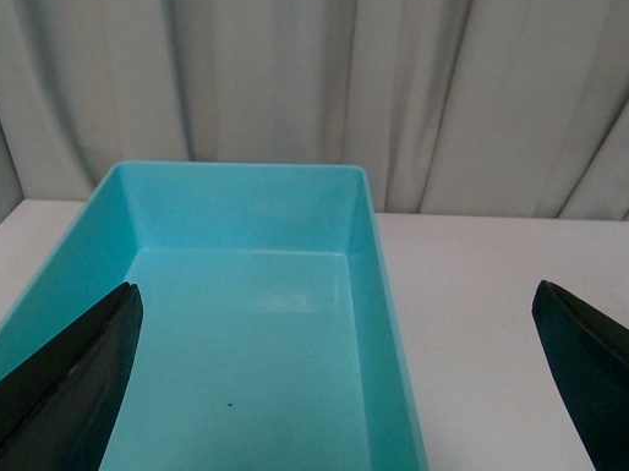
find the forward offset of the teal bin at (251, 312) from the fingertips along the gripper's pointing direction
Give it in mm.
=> 246 mm
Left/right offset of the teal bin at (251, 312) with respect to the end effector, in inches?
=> 1.6 in left
